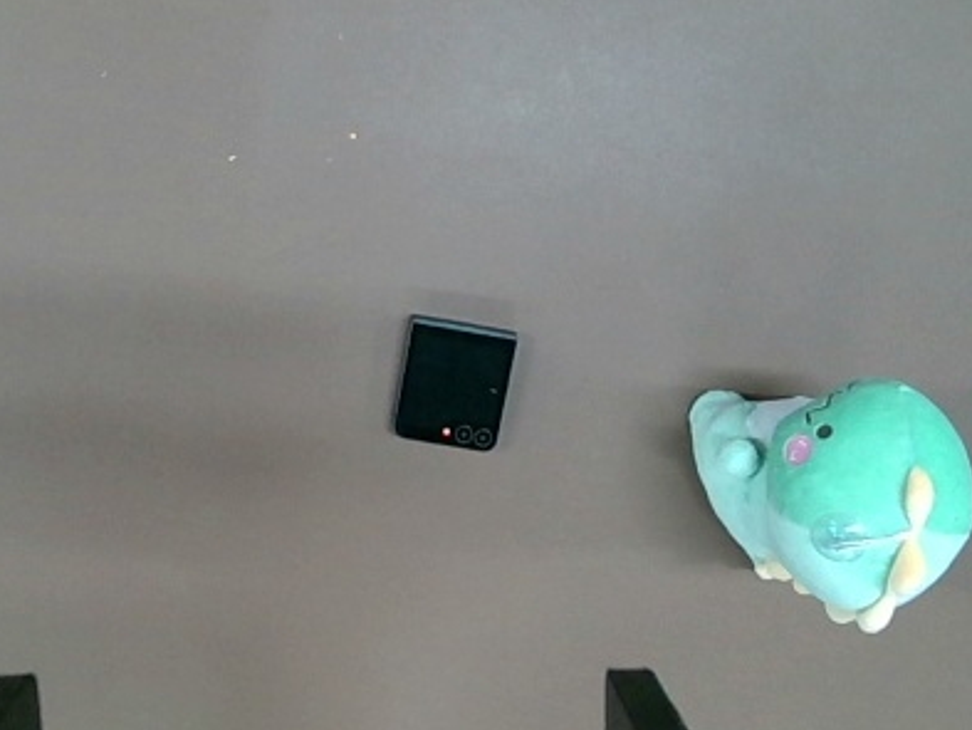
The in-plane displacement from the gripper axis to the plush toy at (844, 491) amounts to 24.9 cm right and 5.5 cm down.
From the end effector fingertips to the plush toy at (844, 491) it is 40.8 cm.
